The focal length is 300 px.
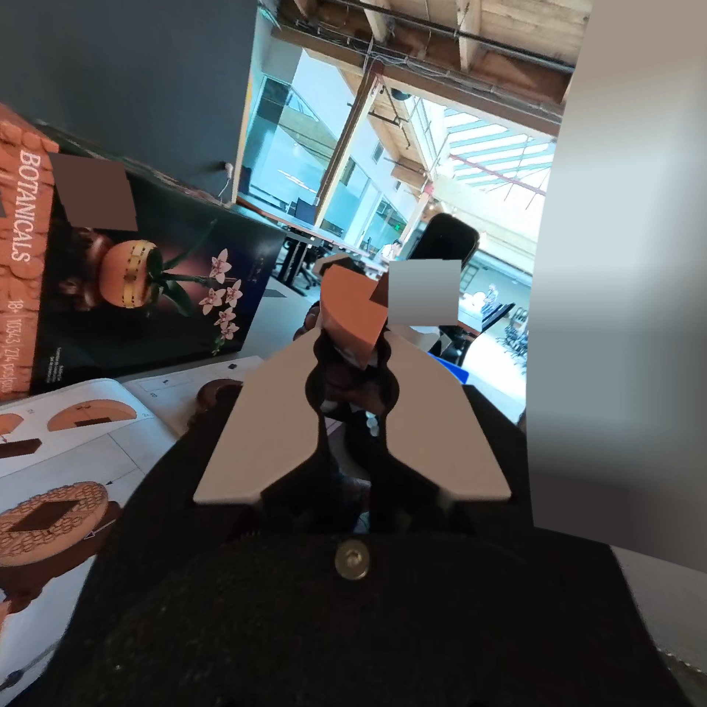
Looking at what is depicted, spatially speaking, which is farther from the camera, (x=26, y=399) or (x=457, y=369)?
(x=457, y=369)

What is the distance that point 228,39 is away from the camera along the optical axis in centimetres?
36.4

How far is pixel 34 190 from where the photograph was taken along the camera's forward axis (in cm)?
17.8

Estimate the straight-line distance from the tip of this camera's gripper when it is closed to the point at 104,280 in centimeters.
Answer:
22.5

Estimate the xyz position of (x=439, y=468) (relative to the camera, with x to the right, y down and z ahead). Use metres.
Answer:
(0.020, 0.026, 0.068)

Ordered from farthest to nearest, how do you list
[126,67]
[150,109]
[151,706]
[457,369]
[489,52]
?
[489,52], [457,369], [150,109], [126,67], [151,706]

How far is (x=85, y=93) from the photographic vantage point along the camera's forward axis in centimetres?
26.6

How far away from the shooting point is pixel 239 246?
0.34 m

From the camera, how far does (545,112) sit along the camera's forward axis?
320.7 centimetres

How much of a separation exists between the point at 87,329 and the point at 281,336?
341 millimetres

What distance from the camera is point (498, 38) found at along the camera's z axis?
10.664 ft

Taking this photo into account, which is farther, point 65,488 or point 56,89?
point 56,89

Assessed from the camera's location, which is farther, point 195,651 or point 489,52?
point 489,52

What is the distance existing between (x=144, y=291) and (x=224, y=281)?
3.50 inches

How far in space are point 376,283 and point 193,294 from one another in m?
0.27

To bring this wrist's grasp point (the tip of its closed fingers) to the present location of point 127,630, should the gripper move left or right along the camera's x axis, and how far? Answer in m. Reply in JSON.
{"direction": "left", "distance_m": 0.033}

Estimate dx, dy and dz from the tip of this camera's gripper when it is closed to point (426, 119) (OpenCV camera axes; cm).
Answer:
(119.4, -382.8, 472.7)

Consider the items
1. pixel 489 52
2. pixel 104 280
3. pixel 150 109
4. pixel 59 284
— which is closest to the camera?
pixel 59 284

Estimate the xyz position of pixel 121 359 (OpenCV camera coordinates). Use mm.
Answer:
(-228, 6, 291)

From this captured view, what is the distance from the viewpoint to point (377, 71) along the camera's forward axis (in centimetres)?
391.5

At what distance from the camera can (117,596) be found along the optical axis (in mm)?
49

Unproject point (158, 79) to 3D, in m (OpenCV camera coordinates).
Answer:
(-0.205, -0.288, 0.312)

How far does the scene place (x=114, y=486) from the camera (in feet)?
0.68

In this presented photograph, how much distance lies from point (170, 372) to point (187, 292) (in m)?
0.10

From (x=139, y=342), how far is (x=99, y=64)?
25.2cm

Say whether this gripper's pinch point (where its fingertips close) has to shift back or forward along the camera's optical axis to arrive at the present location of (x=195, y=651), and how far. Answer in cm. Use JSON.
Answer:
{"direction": "back", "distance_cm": 10.4}

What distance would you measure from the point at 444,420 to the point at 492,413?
0.01 meters
